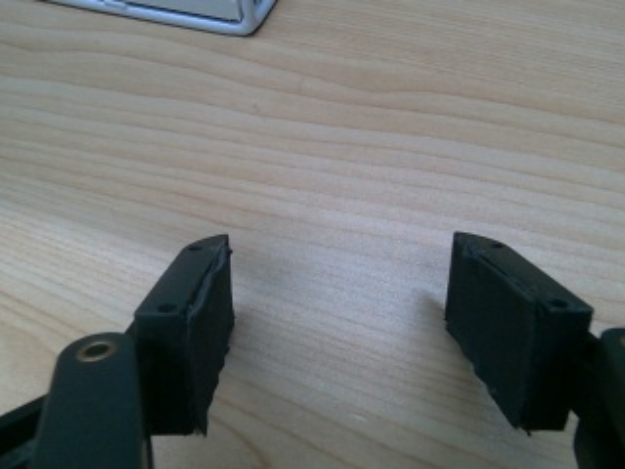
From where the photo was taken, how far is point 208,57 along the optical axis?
164 millimetres

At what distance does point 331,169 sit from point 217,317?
2.79 inches

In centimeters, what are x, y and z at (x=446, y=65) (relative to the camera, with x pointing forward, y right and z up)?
(16.4, 5.1, 6.5)

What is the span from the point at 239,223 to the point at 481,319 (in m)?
0.07

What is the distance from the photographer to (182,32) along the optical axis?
0.563ft

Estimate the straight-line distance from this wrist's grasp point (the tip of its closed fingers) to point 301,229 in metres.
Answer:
0.02

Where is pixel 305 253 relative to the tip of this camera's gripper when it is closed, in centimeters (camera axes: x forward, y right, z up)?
(0.8, -0.9, 0.1)

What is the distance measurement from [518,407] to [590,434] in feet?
0.03

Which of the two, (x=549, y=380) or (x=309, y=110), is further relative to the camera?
(x=309, y=110)

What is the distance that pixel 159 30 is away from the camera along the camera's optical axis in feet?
0.56

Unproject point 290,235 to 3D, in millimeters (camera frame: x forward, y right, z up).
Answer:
(123, -7, 0)

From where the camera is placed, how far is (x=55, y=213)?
0.12 metres

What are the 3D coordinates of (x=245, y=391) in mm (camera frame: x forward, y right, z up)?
(100, -16, -37)

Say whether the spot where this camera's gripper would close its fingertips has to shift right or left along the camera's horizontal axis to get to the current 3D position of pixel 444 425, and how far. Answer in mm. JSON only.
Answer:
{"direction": "right", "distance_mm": 24}

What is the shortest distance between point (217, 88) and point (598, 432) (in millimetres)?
145

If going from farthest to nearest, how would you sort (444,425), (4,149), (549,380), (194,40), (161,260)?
(194,40), (4,149), (161,260), (444,425), (549,380)

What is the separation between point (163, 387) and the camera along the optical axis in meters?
0.07

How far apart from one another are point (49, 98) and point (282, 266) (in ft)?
0.36

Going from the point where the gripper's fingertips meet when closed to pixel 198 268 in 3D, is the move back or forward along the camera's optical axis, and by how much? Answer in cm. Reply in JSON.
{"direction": "back", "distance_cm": 3.5}

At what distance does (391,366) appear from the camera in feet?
0.34

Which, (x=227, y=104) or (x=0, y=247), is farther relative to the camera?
(x=227, y=104)

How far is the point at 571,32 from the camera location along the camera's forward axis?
176 millimetres

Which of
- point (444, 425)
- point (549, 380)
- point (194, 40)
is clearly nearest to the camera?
point (549, 380)

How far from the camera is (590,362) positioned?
65 millimetres

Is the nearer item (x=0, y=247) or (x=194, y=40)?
(x=0, y=247)

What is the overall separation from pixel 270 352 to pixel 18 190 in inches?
3.73

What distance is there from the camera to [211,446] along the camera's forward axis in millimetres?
94
